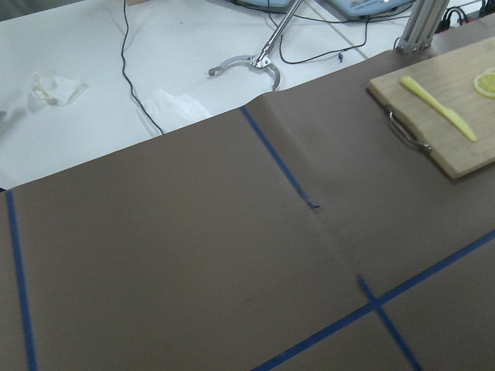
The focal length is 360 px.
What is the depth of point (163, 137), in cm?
61.5
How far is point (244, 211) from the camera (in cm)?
53.9
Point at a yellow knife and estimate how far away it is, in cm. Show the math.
Position in the image: (407, 81)
Endpoints: (403, 77), (476, 136)
Span in the image = sqrt((476 - 403)**2 + (136 - 77)**2) = 94 px
True span ~ 16.6 cm
Depth = focal length * true span / span in the image = 360 * 16.6 / 94 = 63.6 cm
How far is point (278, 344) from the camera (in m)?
0.44
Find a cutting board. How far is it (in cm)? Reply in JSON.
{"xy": [445, 75], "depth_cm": 68.5}
